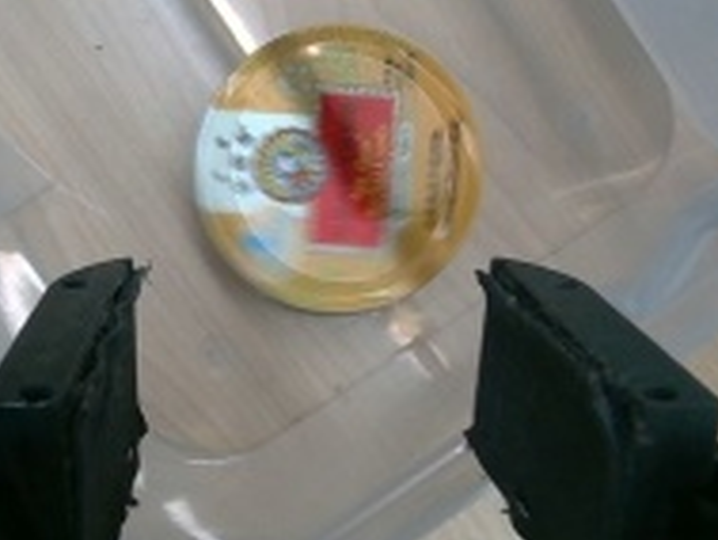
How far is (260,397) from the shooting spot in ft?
0.733

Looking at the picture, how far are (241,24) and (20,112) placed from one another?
0.215 feet

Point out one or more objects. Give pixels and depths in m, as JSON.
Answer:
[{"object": "round gold disc", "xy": [343, 169], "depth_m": 0.213}]

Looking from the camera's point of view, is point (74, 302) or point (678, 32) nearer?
point (74, 302)

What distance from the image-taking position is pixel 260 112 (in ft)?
0.696

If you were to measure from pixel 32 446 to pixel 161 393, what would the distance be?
0.152m

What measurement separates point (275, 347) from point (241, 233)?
0.034 metres

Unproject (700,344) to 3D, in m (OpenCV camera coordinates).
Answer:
(0.094, 0.021, 0.245)

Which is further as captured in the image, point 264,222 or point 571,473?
point 264,222

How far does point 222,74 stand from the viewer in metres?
0.226

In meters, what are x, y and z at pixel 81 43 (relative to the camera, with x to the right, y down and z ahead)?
(-0.077, -0.062, 0.219)

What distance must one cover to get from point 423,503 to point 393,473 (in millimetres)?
11

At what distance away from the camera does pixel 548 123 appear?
0.241 metres

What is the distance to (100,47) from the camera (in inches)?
8.67

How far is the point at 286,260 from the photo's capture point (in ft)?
0.703

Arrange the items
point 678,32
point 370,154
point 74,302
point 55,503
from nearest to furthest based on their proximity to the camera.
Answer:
1. point 55,503
2. point 74,302
3. point 370,154
4. point 678,32

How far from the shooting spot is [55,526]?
0.072 m

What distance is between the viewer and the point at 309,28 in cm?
23.0
